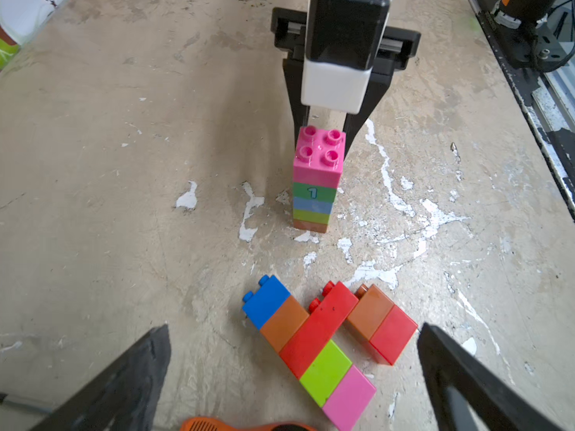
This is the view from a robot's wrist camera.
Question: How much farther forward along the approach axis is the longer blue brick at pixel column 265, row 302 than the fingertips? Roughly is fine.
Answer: Looks like 7 cm.

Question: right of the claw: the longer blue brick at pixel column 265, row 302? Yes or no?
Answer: no

